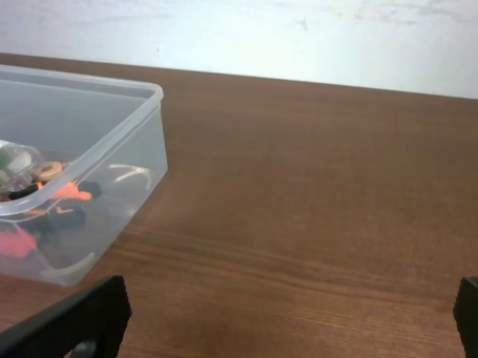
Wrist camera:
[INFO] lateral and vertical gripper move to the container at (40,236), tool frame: left by 17 cm; down by 7 cm
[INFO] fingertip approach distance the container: 12 cm
